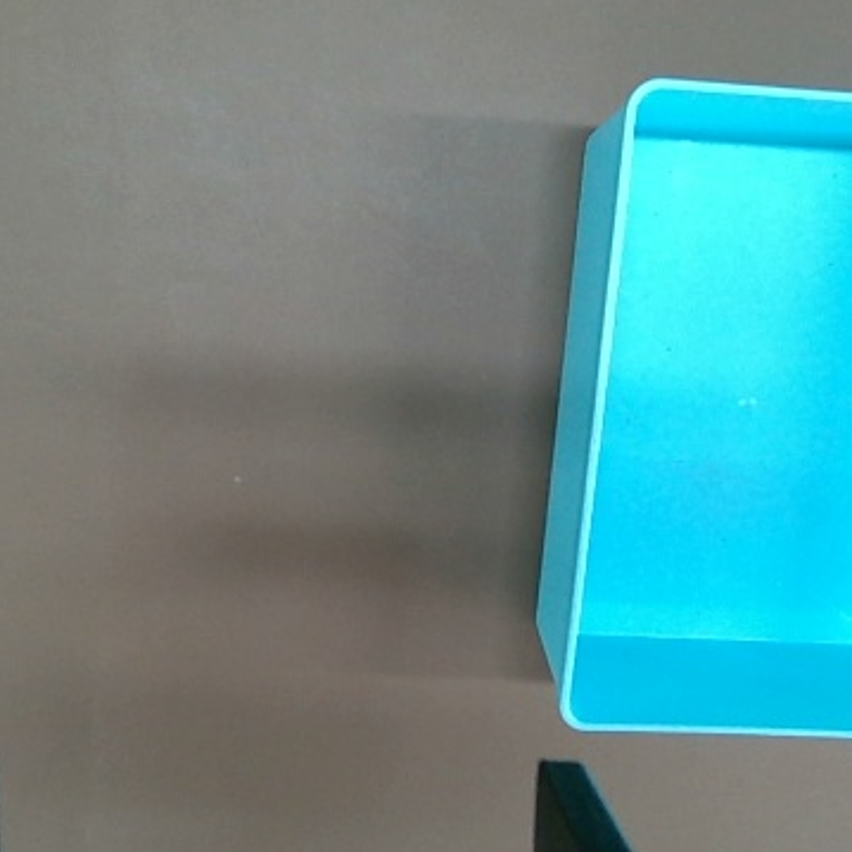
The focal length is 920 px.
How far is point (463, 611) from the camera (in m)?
0.57
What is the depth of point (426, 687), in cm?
57.9
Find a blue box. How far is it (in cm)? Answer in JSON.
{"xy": [829, 352], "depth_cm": 53.6}
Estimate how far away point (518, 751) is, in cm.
58.9
